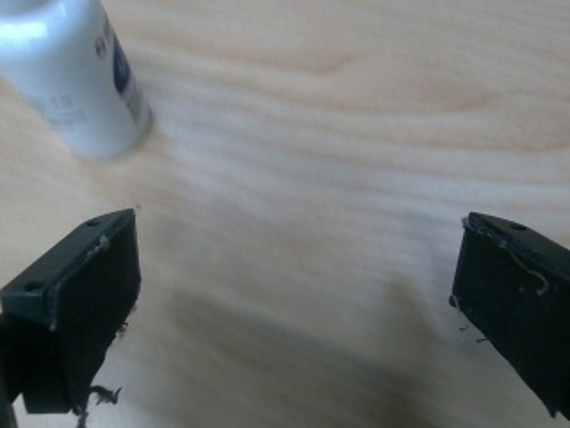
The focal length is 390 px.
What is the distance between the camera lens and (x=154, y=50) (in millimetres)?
145

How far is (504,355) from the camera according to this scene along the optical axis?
8.2 cm

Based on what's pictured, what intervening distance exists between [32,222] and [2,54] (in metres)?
0.055

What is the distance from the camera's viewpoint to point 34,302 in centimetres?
5.7

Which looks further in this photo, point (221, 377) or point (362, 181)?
point (362, 181)

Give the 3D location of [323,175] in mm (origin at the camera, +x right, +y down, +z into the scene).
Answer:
(13, -13, 131)

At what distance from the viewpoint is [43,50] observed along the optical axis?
0.085m

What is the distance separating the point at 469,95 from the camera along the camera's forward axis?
0.145 meters

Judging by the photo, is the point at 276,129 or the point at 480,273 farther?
the point at 276,129

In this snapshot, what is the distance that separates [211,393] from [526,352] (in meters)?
0.076

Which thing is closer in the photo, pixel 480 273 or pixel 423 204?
pixel 480 273

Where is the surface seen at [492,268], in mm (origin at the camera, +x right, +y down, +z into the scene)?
(43, 11, 83)

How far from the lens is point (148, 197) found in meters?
0.124

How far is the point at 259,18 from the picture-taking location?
15.4cm

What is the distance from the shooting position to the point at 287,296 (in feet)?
0.380

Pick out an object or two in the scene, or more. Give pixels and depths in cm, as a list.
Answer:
- bottle (63,74): 9.2 cm

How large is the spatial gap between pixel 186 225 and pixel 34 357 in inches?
2.57

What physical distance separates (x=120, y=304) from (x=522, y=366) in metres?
0.082
